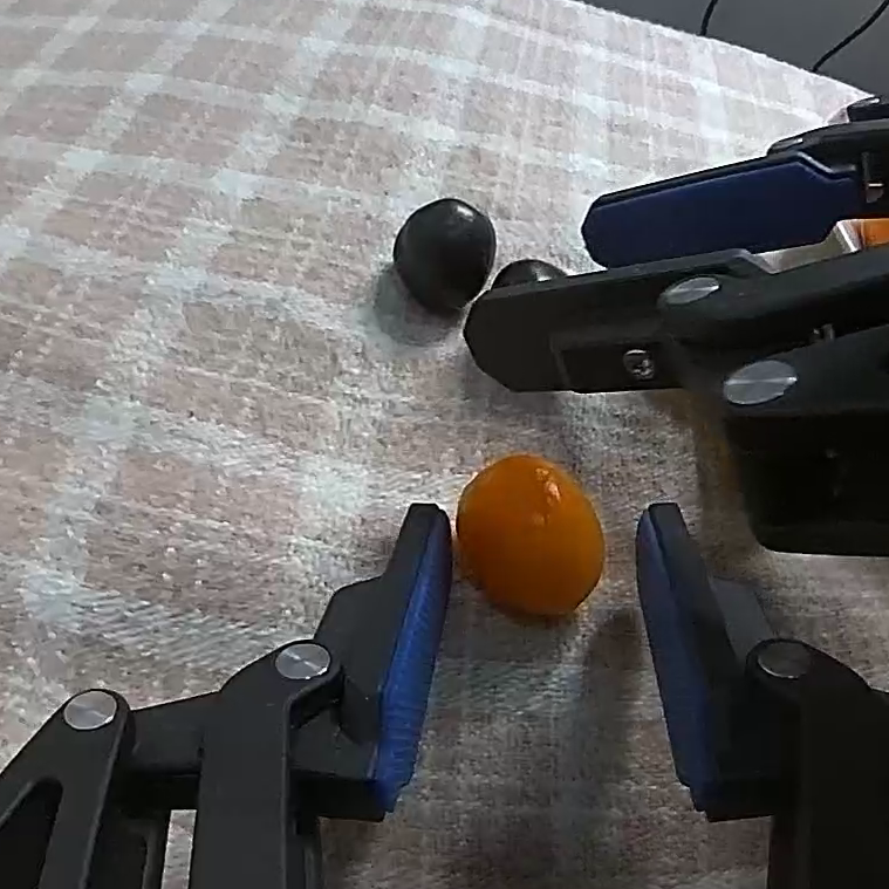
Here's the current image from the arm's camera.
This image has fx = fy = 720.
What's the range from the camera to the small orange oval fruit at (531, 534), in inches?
~4.5 inches
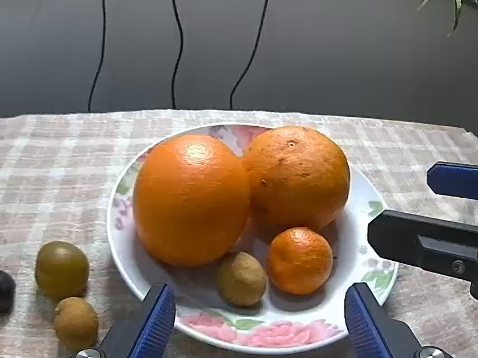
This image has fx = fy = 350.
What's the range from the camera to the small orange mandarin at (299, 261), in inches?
~7.0 inches
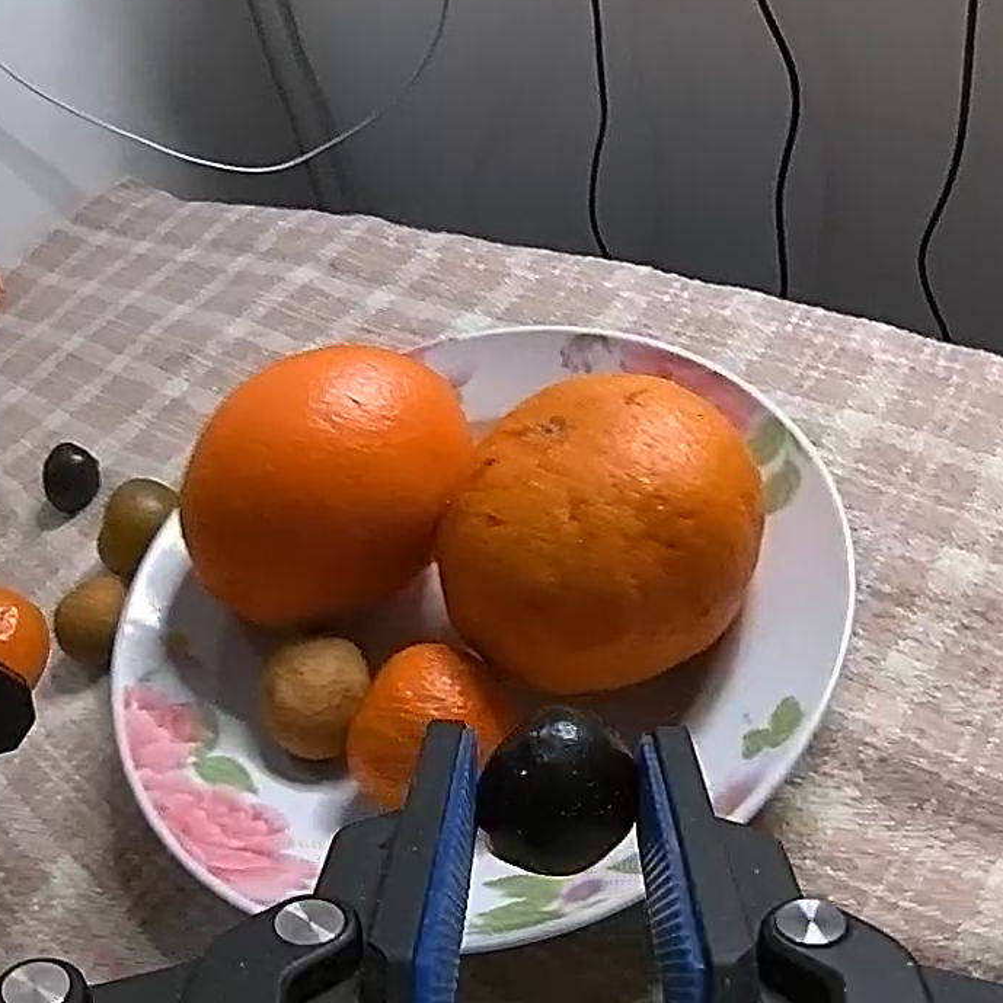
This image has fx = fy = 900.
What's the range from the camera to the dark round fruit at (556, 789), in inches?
~4.6 inches
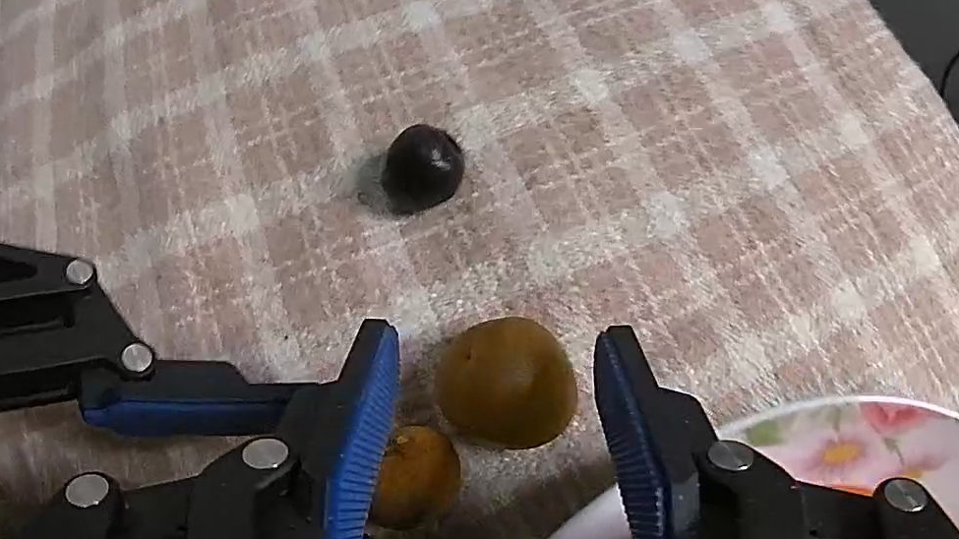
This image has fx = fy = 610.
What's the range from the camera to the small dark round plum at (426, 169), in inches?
~6.3 inches
